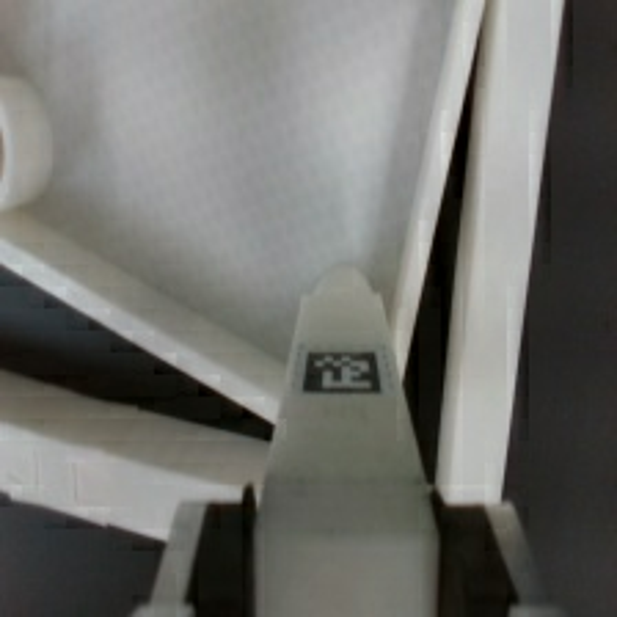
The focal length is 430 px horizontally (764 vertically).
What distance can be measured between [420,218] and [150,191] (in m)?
0.126

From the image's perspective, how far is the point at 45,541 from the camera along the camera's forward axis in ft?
0.817

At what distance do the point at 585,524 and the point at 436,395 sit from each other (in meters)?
0.077

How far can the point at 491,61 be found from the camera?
15.6 cm

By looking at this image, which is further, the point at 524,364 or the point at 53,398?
the point at 53,398

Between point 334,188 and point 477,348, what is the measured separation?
0.235 feet

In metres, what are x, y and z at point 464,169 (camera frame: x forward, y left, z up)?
(0.186, -0.064, 0.032)

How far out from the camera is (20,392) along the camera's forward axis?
225 mm

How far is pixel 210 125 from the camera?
19.9 cm

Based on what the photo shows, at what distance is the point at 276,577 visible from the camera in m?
0.069

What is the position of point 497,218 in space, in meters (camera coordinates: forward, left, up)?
(0.163, -0.069, 0.018)

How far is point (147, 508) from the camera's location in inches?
7.89

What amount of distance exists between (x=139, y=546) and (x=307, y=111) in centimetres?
16.0

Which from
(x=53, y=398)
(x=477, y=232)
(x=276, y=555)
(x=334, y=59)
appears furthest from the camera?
(x=53, y=398)

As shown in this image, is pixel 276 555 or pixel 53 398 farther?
pixel 53 398

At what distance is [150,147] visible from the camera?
0.205m

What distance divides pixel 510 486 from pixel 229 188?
0.153 m

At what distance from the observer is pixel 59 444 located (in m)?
0.204

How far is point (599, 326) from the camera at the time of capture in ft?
0.620

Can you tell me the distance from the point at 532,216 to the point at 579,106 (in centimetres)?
4.2

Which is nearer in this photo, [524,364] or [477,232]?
[477,232]

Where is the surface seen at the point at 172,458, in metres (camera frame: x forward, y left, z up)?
(0.203, 0.066, -0.041)

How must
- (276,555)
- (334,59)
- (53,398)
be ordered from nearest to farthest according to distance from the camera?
1. (276,555)
2. (334,59)
3. (53,398)
